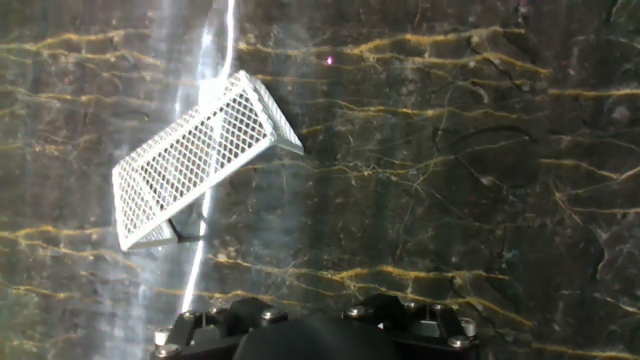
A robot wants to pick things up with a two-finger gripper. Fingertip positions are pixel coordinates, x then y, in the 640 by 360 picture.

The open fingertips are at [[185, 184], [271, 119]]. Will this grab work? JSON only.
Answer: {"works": false, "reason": "too_narrow"}

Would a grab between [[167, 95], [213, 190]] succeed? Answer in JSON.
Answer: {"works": false, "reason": "finger_hits_object"}

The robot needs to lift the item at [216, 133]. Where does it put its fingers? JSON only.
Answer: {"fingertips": [[162, 105], [228, 214]]}

